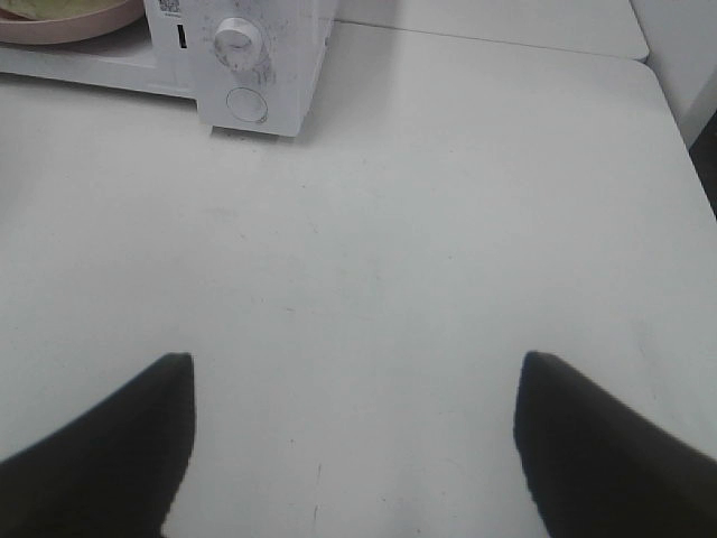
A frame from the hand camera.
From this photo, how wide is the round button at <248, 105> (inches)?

I'd put it at 1.4 in.

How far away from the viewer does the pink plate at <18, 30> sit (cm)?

The camera is 49.5 cm from the pink plate at <18, 30>.

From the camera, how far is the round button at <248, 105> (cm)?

49.6 cm or so.

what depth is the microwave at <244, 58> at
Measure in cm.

Looks like 44.1 cm.

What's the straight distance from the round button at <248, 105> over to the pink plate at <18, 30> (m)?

0.211 m

